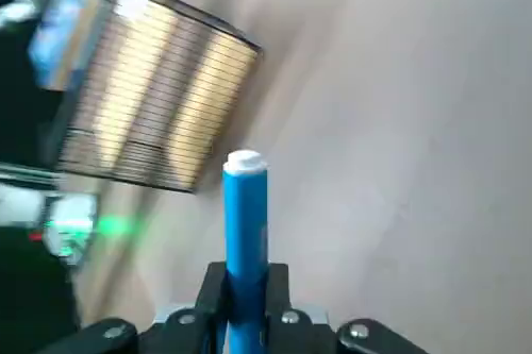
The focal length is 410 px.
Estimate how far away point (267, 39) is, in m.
0.710
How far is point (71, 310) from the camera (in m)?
1.113
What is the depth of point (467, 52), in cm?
39.7
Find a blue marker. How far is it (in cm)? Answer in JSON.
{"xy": [246, 167], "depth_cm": 13.4}
